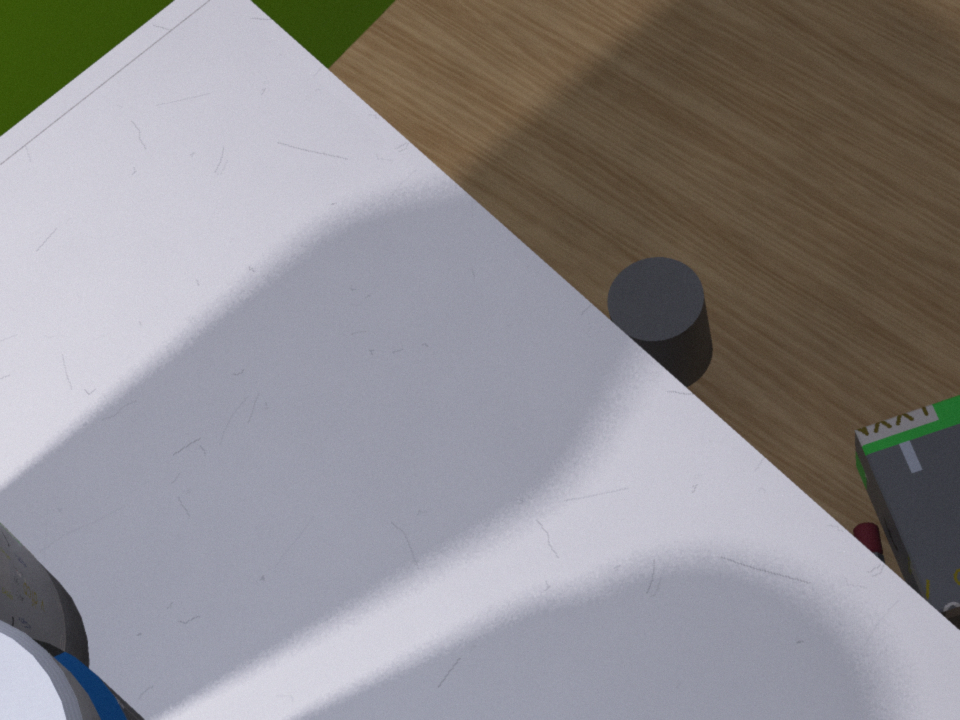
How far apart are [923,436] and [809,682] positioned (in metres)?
0.260

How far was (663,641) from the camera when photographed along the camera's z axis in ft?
1.395

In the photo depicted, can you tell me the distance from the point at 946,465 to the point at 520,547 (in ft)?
0.841

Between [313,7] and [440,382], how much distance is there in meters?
0.933

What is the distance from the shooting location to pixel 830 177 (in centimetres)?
74.9

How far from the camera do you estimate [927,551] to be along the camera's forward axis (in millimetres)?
639

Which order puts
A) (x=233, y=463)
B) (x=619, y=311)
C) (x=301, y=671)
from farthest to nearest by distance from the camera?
(x=619, y=311) → (x=233, y=463) → (x=301, y=671)

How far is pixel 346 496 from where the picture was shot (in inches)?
17.97

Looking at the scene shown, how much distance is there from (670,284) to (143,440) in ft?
0.887

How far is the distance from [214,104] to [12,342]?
8.4 centimetres

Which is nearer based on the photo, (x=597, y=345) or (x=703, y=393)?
(x=597, y=345)

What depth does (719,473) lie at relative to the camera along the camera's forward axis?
44.2 cm

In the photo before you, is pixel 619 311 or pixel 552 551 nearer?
pixel 552 551

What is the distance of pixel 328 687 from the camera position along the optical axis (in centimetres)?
43.5

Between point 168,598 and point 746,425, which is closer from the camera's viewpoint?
point 168,598

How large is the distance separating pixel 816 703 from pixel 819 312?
32.8 cm

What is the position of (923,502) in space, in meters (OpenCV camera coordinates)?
(0.148, 0.048, 0.647)

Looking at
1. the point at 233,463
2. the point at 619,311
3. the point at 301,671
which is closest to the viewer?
the point at 301,671

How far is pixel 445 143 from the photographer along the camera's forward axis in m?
0.791

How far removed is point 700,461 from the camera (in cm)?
44.4

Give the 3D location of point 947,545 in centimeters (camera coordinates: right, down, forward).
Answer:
(15.4, 6.1, 63.8)

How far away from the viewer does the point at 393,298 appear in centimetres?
48.0

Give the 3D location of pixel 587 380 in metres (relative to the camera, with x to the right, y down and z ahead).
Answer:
(0.025, 0.005, 0.459)
